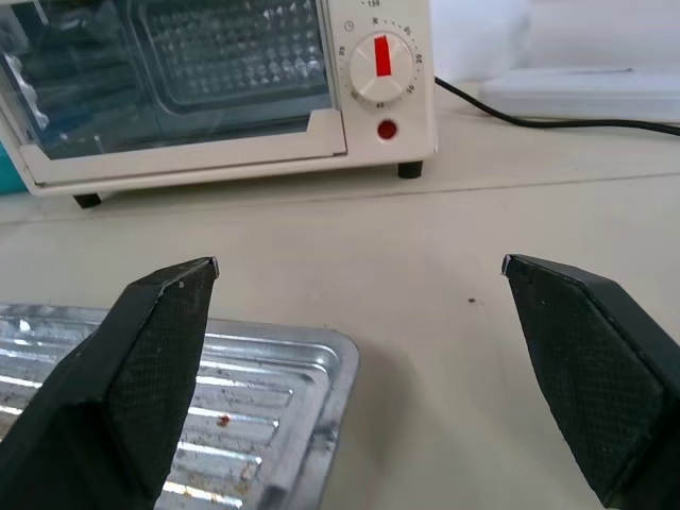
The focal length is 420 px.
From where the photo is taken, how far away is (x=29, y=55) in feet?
1.074

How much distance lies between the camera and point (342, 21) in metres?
0.265

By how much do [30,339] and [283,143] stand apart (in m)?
0.185

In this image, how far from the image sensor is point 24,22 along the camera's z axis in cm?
31.7

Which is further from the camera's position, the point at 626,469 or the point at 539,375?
the point at 539,375

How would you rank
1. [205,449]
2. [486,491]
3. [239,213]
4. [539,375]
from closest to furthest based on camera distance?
[539,375] < [486,491] < [205,449] < [239,213]

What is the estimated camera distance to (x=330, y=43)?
0.274 metres

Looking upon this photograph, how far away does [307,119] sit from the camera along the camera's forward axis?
295 mm

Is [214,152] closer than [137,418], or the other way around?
[137,418]

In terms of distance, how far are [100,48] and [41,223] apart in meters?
0.163

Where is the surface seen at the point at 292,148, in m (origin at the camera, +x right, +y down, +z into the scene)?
(-0.027, -0.073, 0.289)

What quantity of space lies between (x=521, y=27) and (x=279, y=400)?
1.815ft

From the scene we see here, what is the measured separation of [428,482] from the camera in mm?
114

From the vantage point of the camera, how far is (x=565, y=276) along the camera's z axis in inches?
3.05

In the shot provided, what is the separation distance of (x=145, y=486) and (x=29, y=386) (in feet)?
0.494

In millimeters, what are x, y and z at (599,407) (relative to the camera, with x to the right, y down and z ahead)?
(43, 25, 66)

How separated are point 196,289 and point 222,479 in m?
0.071

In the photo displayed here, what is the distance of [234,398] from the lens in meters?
0.151

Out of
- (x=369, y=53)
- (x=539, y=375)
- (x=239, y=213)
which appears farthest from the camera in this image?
(x=239, y=213)

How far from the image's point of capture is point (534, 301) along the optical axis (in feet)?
0.289

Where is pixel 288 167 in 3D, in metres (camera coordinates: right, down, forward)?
(-0.031, -0.061, 0.295)

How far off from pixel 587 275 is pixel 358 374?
0.098 m
